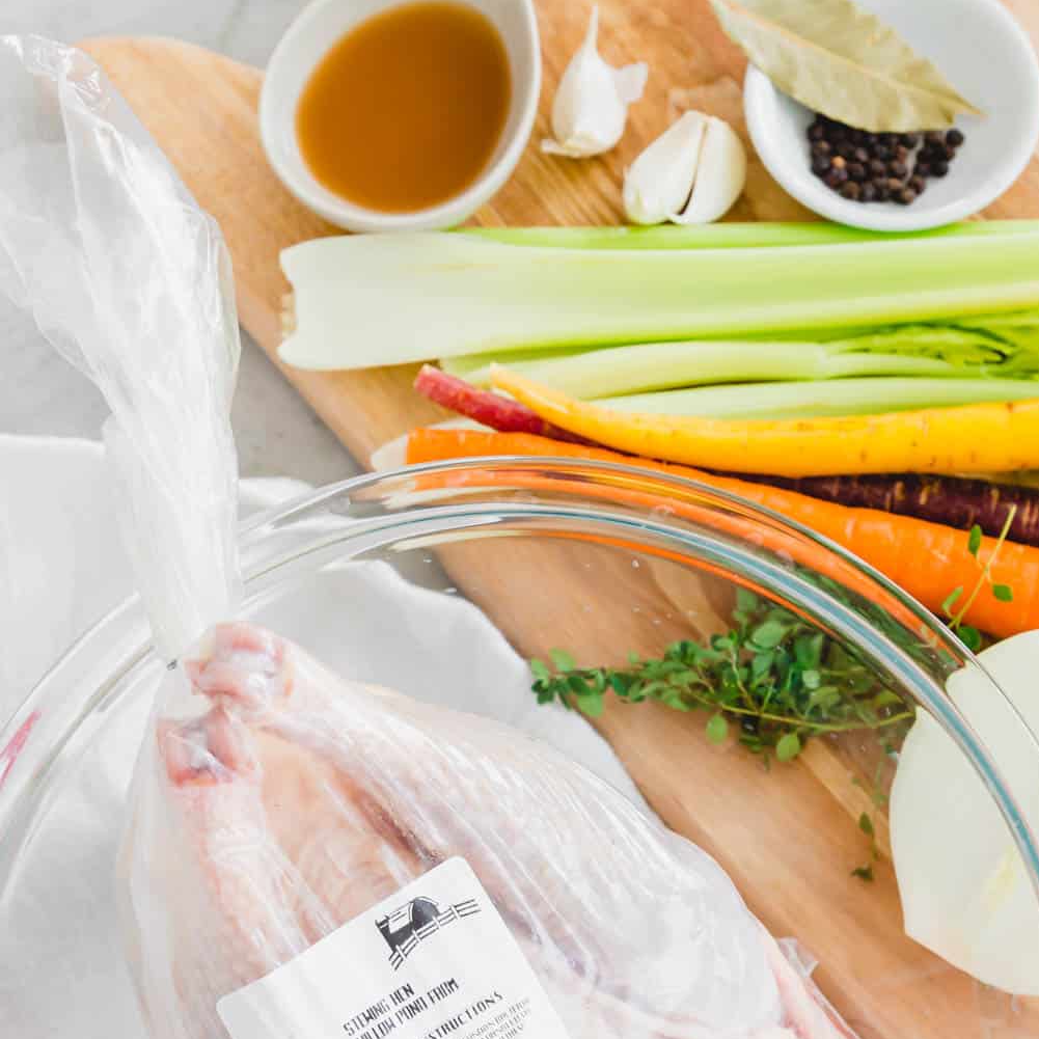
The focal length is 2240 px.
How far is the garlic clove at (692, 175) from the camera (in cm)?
57.6
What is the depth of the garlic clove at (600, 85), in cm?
57.4
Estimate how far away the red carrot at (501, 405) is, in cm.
57.1
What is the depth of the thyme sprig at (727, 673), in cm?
55.6
